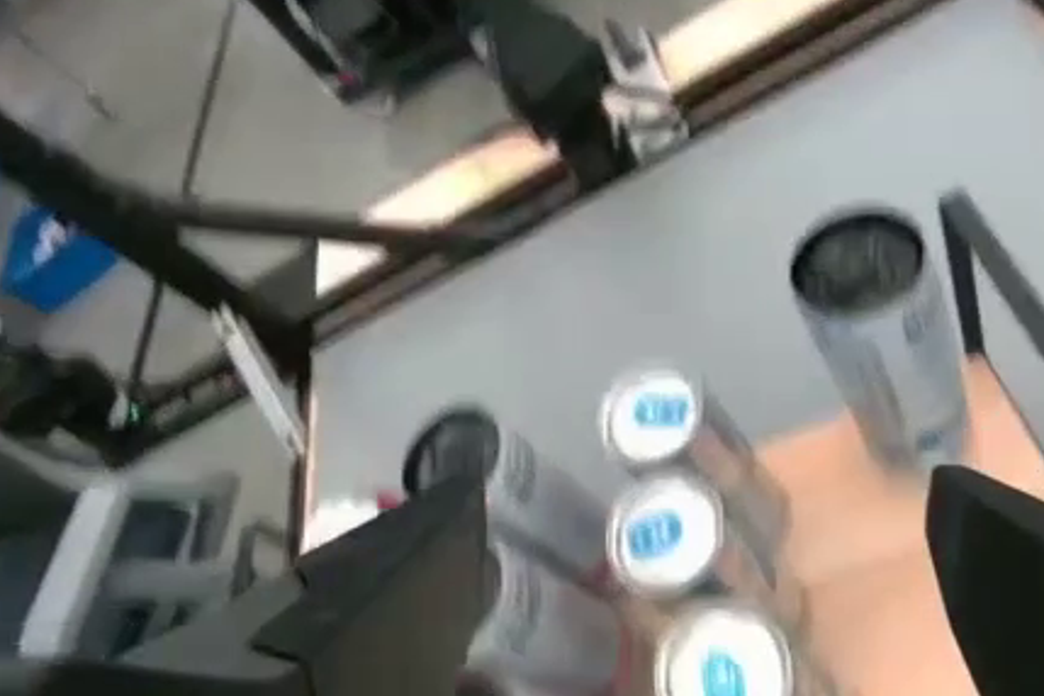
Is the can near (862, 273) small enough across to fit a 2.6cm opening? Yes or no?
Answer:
No.
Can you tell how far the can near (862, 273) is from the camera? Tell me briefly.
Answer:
About 31.6cm.
